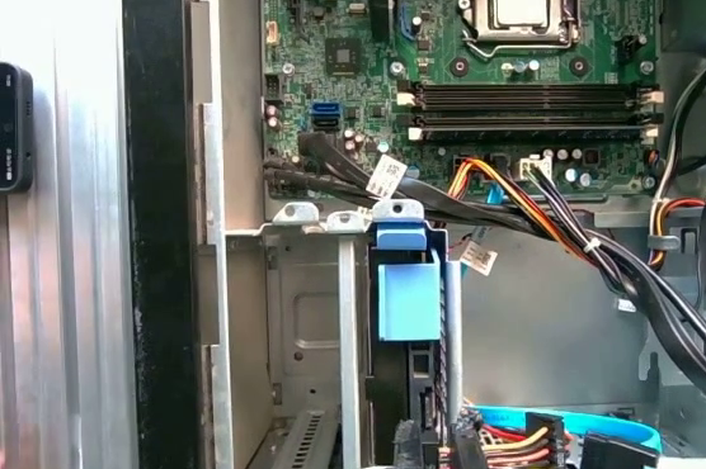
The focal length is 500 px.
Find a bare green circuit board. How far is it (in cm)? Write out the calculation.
Pixel: (325, 57)
Edges: (266, 67), (653, 67)
Apparent span = 653 - 266 = 387 px
Real span: about 24.0 cm
Distance from the camera = focal length * real span / apparent span = 500 * 24.0 / 387 = 31.0 cm
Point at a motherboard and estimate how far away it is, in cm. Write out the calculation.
Pixel: (433, 51)
Edges: (266, 68), (655, 68)
Apparent span = 655 - 266 = 389 px
Real span: about 24.2 cm
Distance from the camera = focal length * real span / apparent span = 500 * 24.2 / 389 = 31.1 cm
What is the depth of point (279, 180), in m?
0.291
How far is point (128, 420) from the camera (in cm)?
32.4
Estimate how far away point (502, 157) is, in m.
0.282
